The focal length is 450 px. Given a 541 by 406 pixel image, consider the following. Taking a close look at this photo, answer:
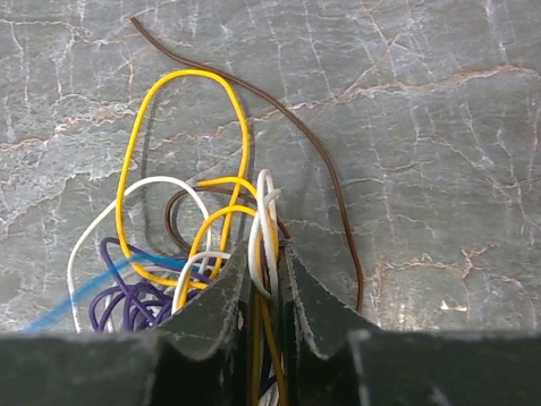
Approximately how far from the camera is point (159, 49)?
17.3 cm

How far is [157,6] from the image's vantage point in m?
0.173

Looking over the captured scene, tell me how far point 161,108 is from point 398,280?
0.110m

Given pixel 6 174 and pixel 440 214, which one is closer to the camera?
pixel 440 214

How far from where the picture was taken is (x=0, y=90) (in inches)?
7.12

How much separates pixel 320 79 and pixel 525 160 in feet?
0.257

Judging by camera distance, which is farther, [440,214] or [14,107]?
[14,107]

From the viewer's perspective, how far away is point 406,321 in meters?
0.158

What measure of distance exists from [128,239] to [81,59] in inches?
2.95

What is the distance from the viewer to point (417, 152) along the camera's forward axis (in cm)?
15.9

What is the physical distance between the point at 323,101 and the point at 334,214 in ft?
0.138

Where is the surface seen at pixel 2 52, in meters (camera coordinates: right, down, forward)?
(-0.110, -0.062, 0.181)

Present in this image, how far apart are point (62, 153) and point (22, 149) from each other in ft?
0.060

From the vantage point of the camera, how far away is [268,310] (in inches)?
5.22

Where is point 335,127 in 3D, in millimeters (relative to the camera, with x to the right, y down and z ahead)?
(24, -28, 163)

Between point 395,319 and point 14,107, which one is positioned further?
point 14,107

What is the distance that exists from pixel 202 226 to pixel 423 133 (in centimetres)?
8.7

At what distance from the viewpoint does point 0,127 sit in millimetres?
180

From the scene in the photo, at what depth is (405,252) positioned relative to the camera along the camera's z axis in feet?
0.521

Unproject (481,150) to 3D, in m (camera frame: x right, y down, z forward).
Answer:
(0.075, -0.019, 0.156)

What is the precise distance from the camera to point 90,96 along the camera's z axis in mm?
176
